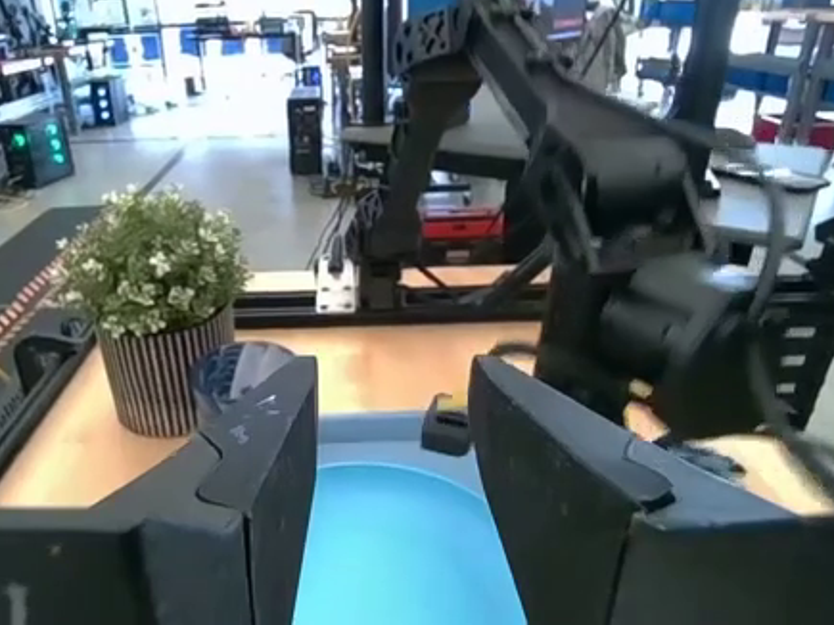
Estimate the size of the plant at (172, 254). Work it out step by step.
Real size: about 16.8 cm
Opposite edges: (55, 278), (241, 241)
Size in pixels = sqrt((241 - 55)^2 + (278 - 241)^2) = 190 px
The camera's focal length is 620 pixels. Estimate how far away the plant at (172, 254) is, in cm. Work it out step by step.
Depth = focal length * real size / size in pixels = 620 * 16.8 / 190 = 54.8 cm
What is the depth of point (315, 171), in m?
4.23
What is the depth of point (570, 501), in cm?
6.9
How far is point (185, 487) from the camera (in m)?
0.06
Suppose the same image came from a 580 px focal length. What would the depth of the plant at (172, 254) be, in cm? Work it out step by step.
Depth = focal length * real size / size in pixels = 580 * 16.8 / 190 = 51.3 cm
